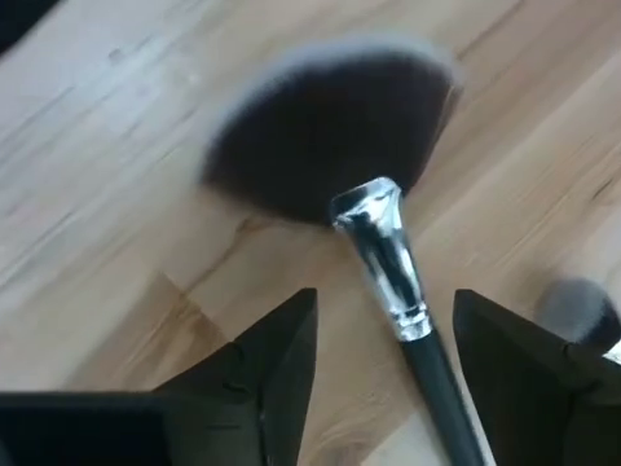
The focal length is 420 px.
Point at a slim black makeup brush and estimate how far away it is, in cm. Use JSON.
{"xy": [324, 143], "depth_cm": 10.8}
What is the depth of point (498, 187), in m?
0.130
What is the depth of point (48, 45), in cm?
9.2
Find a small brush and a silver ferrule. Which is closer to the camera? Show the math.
Small brush: pixel (576, 315), depth ≈ 14.7 cm
Silver ferrule: pixel (366, 218), depth ≈ 10.4 cm
Depths: 10.4 < 14.7
Answer: silver ferrule
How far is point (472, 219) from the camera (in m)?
0.129
